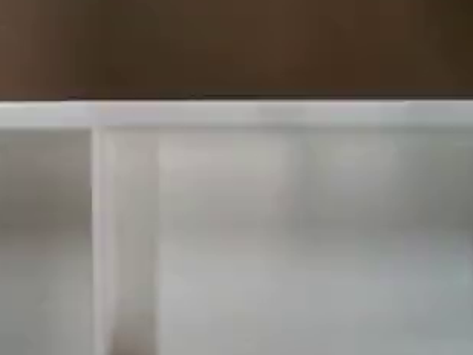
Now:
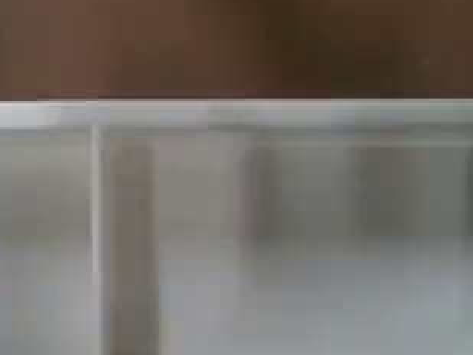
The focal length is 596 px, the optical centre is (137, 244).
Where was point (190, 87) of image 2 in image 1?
[407, 79]
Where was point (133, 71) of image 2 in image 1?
[353, 61]
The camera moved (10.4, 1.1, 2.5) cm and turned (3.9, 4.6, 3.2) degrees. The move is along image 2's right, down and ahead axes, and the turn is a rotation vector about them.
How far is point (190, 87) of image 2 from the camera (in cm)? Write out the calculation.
Match in image 1: (407, 79)
Lens distortion: small
With the camera's turn undone = (407, 79) rotated by (-3.9, -4.6, -3.2) degrees = (339, 114)
Shift in x = 339 - 190 = 149 px
Pixels from centre = 339 - 137 = 202 px
Depth = (focal length * move right - pixels from centre * move ahead) / shift = (596 * 10.4 - 202 * 2.5) / 149 = (6198.4 - 505) / 149 = 5693.4 / 149 = 38.2 cm
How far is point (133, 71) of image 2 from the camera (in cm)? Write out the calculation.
Match in image 1: (353, 61)
Lens distortion: small
With the camera's turn undone = (353, 61) rotated by (-3.9, -4.6, -3.2) degrees = (288, 99)
Shift in x = 288 - 133 = 155 px
Pixels from centre = 288 - 137 = 151 px
Depth = (focal length * move right - pixels from centre * move ahead) / shift = (596 * 10.4 - 151 * 2.5) / 155 = (6198.4 - 377.5) / 155 = 5820.9 / 155 = 37.6 cm
